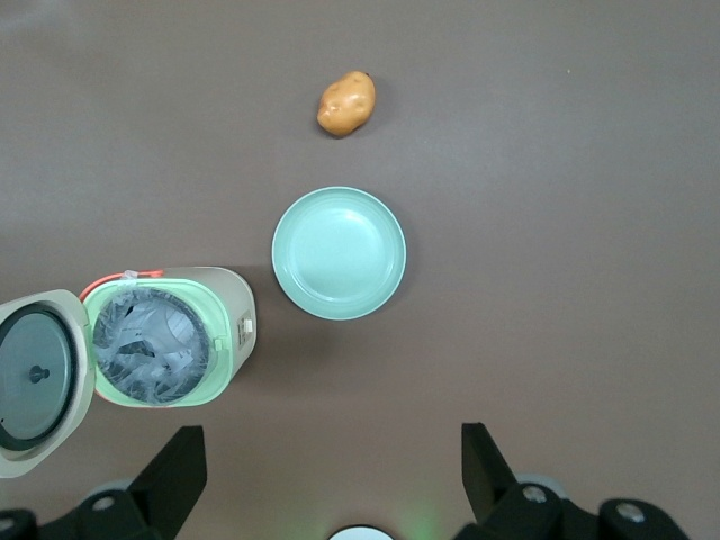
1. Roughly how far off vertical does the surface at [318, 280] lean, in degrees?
89
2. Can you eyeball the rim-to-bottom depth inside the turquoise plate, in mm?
16
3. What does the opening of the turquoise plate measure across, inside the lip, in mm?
183
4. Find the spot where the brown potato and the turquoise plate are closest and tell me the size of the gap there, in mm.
72
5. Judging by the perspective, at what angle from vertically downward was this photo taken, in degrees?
9
